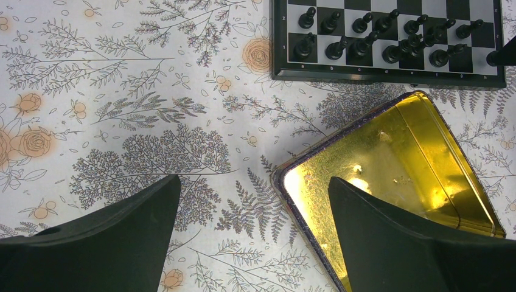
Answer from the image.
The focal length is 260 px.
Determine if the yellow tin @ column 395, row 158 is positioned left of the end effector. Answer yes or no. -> No.
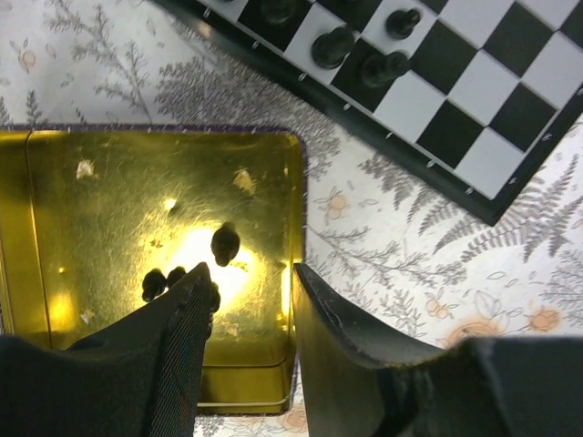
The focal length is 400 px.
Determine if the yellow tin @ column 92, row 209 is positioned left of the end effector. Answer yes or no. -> Yes.
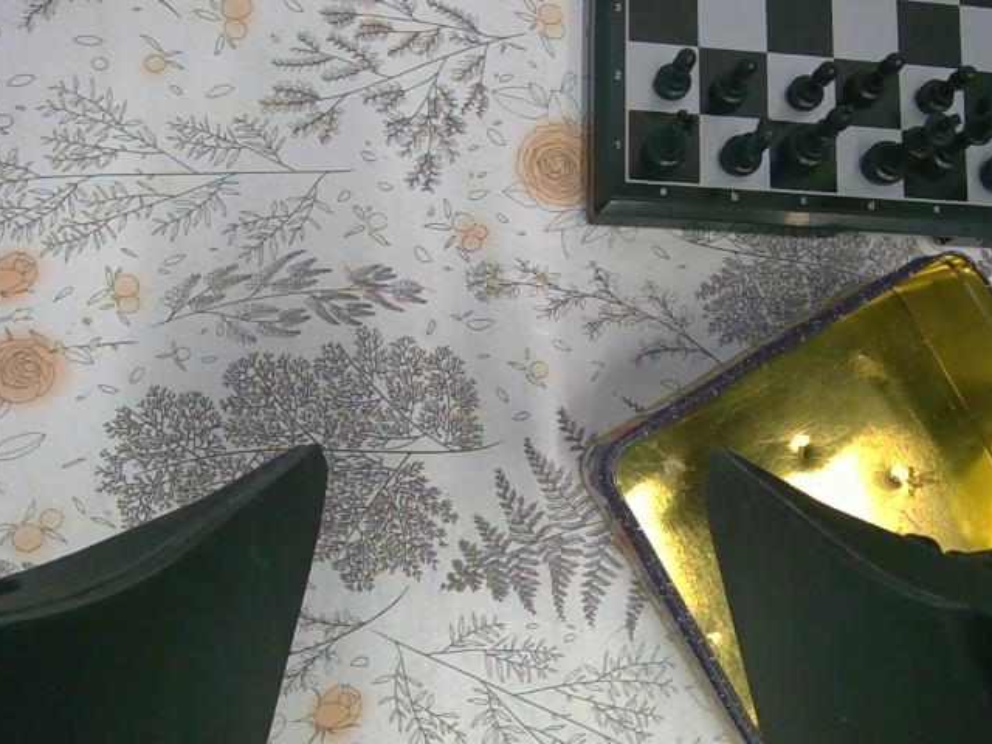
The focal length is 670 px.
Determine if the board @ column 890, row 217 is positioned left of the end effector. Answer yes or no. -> No.
